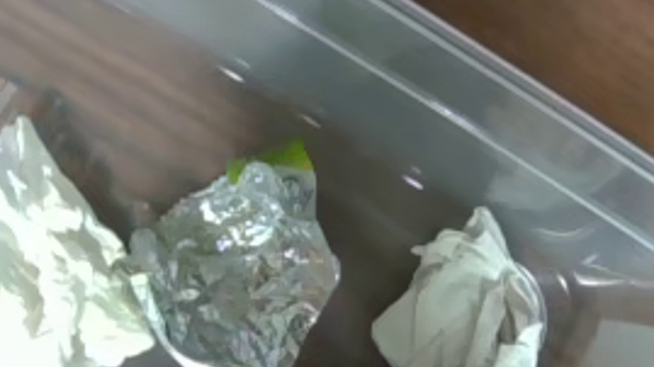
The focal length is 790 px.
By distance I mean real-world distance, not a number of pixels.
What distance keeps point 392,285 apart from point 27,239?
117mm

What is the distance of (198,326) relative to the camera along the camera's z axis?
219 mm

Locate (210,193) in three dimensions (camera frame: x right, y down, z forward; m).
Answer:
(-0.036, 0.003, 0.245)

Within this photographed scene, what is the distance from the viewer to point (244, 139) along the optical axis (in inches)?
10.37

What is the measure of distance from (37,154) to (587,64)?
195 mm

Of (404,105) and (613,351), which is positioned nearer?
(404,105)

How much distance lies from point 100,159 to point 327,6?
0.349 ft

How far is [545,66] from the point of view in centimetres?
29.1

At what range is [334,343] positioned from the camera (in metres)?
0.260

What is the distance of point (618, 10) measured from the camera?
0.299 meters

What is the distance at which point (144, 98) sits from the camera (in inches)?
10.15

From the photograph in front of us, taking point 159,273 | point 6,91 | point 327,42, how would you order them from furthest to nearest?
point 6,91 → point 159,273 → point 327,42

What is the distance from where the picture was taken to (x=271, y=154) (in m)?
0.255

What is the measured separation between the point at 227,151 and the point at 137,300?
0.062 meters

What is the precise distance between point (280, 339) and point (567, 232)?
0.301ft

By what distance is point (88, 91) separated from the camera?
25.5cm

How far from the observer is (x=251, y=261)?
0.758ft

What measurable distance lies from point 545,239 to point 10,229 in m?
0.163

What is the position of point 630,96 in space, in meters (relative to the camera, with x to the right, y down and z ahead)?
(0.114, -0.033, 0.296)

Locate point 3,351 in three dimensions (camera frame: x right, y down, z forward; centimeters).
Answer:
(-8.8, 4.6, 21.3)

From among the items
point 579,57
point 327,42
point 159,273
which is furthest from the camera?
point 579,57
